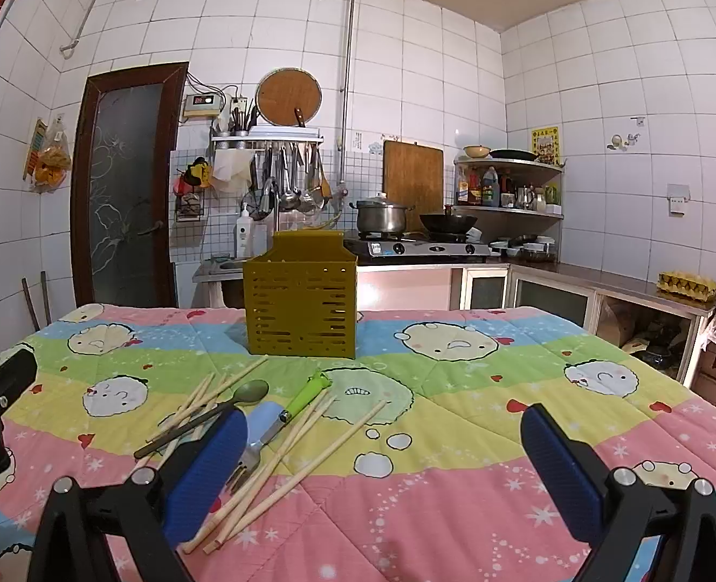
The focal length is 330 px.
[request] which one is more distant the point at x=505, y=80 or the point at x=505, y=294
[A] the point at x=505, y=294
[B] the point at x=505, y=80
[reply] [B]
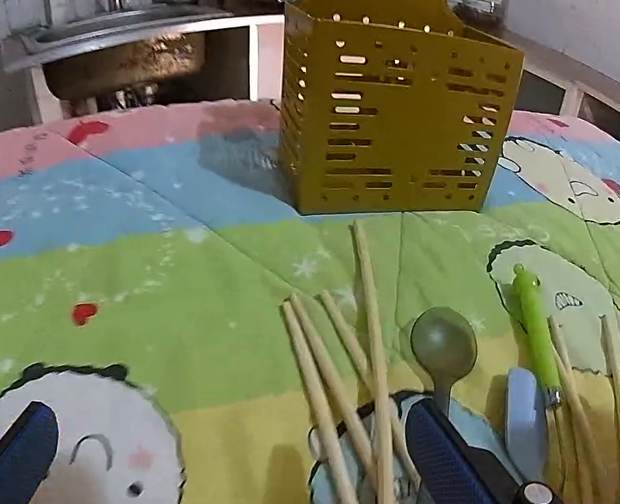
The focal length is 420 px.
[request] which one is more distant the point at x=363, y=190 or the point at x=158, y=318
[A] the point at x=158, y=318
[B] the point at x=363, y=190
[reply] [B]
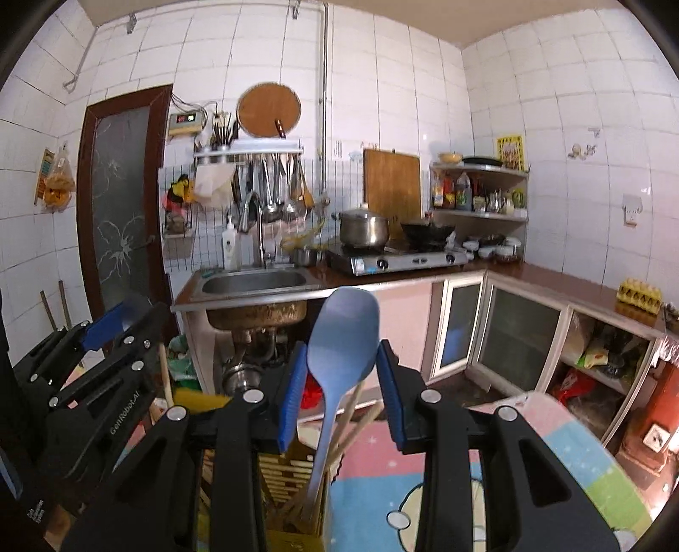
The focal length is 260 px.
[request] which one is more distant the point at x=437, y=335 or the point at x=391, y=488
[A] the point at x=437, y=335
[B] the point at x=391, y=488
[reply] [A]
